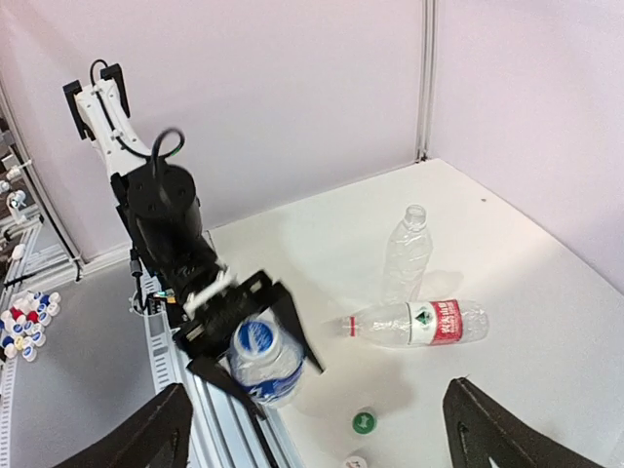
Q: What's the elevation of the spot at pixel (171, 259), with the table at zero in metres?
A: It's 0.270 metres up.
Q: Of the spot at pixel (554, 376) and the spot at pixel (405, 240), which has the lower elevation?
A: It's the spot at pixel (554, 376).
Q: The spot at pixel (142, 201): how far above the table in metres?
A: It's 0.340 metres up.
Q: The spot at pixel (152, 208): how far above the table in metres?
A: Its height is 0.335 metres.
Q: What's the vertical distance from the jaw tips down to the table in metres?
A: I'd estimate 0.360 metres.
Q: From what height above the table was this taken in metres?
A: The camera is at 0.460 metres.
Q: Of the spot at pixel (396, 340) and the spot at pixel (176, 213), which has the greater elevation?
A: The spot at pixel (176, 213) is higher.
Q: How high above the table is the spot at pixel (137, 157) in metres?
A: Its height is 0.328 metres.
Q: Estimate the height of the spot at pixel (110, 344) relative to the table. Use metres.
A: It's 0.000 metres up.
